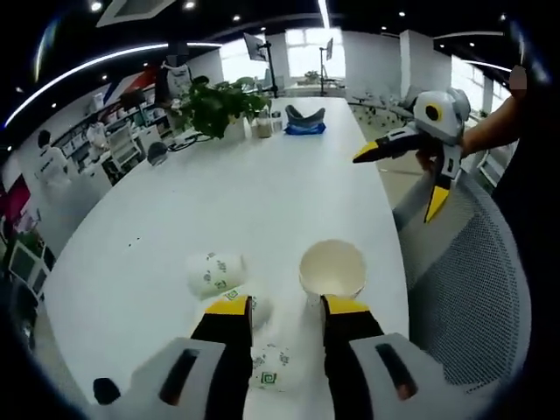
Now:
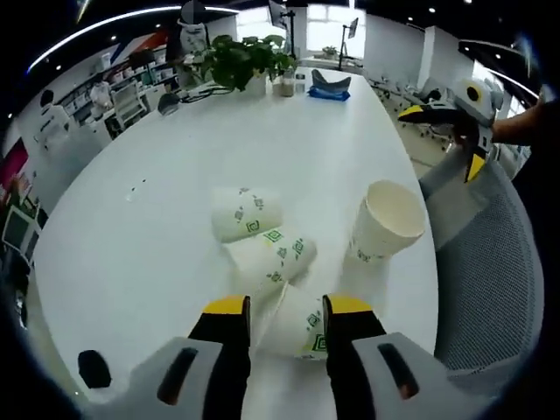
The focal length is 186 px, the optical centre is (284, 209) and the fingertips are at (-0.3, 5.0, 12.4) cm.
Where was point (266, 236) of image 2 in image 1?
[226, 296]
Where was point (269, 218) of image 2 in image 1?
[232, 278]
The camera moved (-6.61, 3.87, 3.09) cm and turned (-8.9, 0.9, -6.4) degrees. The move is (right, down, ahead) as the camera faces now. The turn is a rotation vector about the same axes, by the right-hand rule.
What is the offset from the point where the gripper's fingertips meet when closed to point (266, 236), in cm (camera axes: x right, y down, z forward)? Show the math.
In image 1: (226, 296)
Lens distortion: too large to triangulate
Depth: about 18.3 cm
Right of the camera = (x - centre x) * depth / focal length = (266 - 284) * 18.3 / 186 = -1.8 cm
Down from the camera = (y - centre y) * depth / focal length = (236 - 209) * 18.3 / 186 = 2.7 cm
From the fingertips = (right, down, depth) - fingertips = (-1.8, 2.7, 18.3) - (-0.3, 5.0, 12.4) = (-1.5, -2.3, 5.9) cm
Is that point where the fingertips would close? no
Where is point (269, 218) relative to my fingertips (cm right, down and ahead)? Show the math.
In image 1: (232, 278)
Lens distortion: too large to triangulate
Depth: about 22.0 cm
Right of the camera = (x - centre x) * depth / focal length = (269 - 284) * 22.0 / 186 = -1.8 cm
Down from the camera = (y - centre y) * depth / focal length = (218 - 209) * 22.0 / 186 = 1.1 cm
From the fingertips = (right, down, depth) - fingertips = (-1.8, 1.1, 22.0) - (-0.3, 5.0, 12.4) = (-1.5, -3.9, 9.6) cm
Is that point where the fingertips would close? no
